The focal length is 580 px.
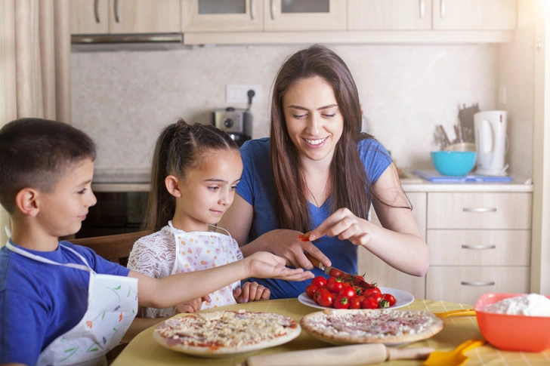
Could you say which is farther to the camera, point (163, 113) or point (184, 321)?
point (163, 113)

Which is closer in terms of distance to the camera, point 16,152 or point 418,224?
point 16,152

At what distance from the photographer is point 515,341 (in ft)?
3.06

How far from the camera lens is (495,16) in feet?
10.0

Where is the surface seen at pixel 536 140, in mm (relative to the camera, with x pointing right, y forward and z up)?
(1288, 2850, 209)

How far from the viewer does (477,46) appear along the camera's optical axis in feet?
11.1

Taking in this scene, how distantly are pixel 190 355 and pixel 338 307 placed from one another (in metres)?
0.33

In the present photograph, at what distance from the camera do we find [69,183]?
3.52 feet

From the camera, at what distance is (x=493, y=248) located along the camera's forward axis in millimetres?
2920

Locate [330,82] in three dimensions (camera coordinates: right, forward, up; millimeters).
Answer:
(152, 1578, 275)

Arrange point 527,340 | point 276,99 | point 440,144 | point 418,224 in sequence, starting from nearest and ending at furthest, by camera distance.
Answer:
point 527,340, point 276,99, point 418,224, point 440,144

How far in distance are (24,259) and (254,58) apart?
2.56 m

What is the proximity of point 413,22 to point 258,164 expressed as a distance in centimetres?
173

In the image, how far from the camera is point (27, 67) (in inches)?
91.2

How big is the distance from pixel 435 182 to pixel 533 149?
1.66ft

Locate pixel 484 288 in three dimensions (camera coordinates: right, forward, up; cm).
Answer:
(106, 293, -54)

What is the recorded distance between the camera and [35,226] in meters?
1.06

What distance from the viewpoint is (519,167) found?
10.1ft

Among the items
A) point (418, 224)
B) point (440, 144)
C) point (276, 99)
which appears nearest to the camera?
point (276, 99)

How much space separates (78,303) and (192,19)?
2.32 meters

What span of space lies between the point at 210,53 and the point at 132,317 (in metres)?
2.48

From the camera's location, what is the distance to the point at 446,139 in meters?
3.37

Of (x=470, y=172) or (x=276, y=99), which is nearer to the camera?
(x=276, y=99)
